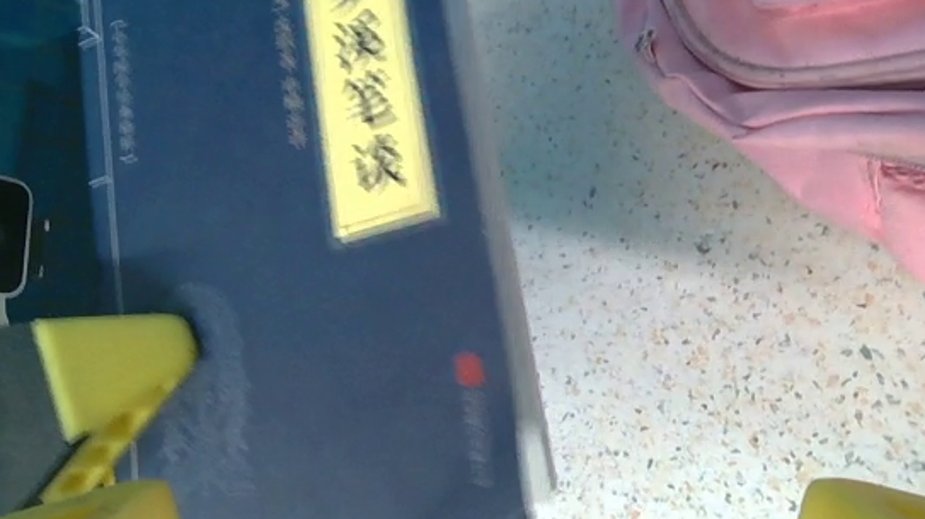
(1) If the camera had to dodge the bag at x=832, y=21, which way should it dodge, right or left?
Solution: left
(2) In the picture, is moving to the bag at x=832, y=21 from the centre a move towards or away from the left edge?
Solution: away from
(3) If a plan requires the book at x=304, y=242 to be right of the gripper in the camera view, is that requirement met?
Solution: no
